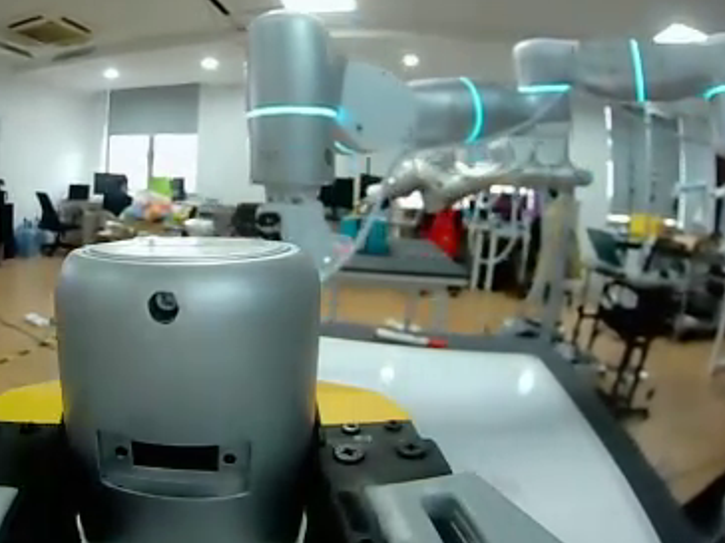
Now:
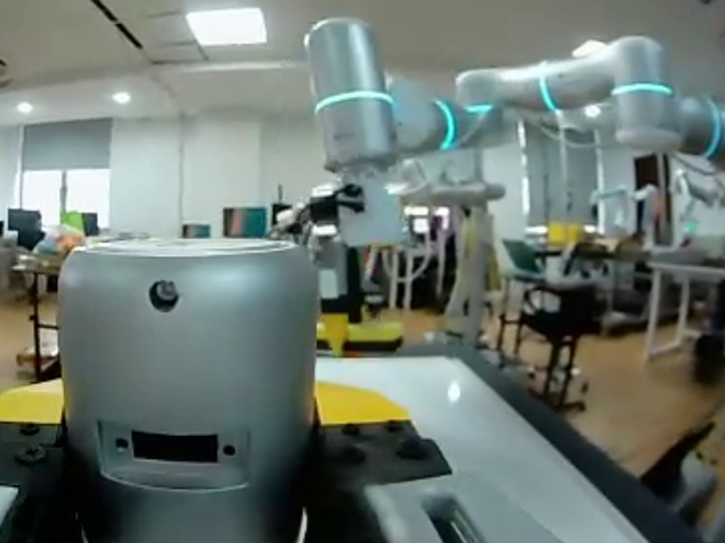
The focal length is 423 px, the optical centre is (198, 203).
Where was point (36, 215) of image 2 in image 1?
[123, 180]
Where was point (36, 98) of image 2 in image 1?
[122, 64]
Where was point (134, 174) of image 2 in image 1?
[222, 139]
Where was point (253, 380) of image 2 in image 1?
moved
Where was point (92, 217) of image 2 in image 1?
[179, 182]
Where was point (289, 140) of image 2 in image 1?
hidden
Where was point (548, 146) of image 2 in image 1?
[635, 130]
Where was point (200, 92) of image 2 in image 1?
hidden
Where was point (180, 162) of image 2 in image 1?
hidden
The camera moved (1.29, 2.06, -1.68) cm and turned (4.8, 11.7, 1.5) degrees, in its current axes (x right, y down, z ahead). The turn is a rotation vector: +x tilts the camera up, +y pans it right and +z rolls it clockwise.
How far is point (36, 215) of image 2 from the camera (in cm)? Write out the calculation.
Match in image 1: (123, 180)
Lens distortion: too large to triangulate
Depth by eye ≈ 566.6 cm
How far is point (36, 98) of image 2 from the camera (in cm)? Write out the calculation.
Match in image 1: (122, 64)
Lens distortion: too large to triangulate
Depth by eye ≈ 472.5 cm
